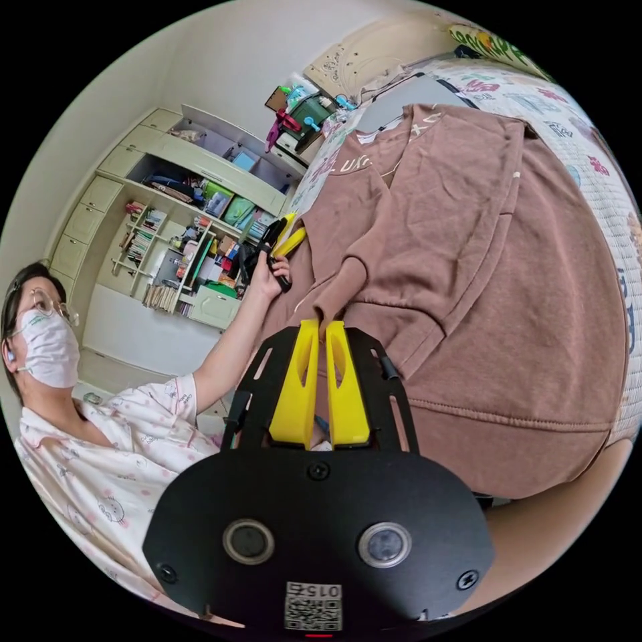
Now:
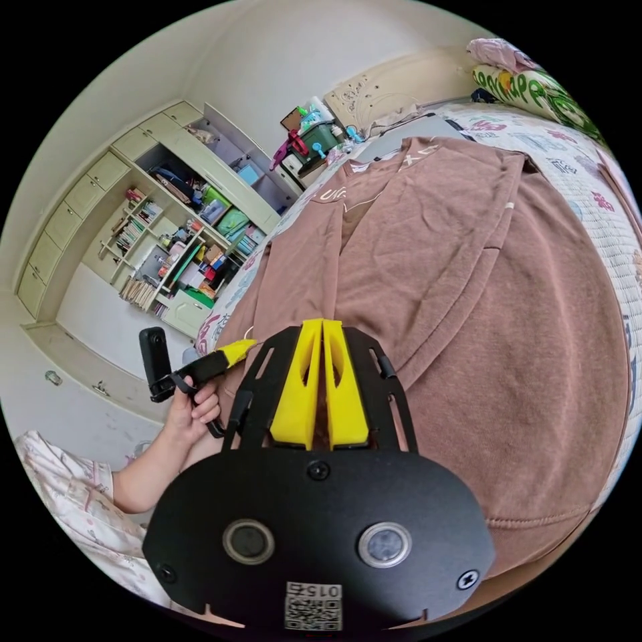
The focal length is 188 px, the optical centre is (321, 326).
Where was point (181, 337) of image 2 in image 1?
[210, 330]
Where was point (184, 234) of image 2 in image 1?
[194, 232]
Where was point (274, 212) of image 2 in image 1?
[278, 193]
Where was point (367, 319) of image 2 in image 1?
[415, 277]
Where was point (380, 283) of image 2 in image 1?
[419, 248]
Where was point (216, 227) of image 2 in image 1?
[223, 218]
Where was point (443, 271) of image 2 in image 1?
[470, 235]
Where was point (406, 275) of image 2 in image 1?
[440, 240]
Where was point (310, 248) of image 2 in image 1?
[341, 223]
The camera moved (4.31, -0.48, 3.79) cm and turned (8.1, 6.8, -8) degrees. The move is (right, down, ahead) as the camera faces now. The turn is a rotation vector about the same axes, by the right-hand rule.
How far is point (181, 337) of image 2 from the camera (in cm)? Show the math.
In image 1: (210, 330)
Lens distortion: too large to triangulate
Estimated depth: about 233.1 cm
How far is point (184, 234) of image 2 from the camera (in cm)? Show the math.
In image 1: (194, 232)
Lens distortion: too large to triangulate
Estimated depth: about 193.7 cm
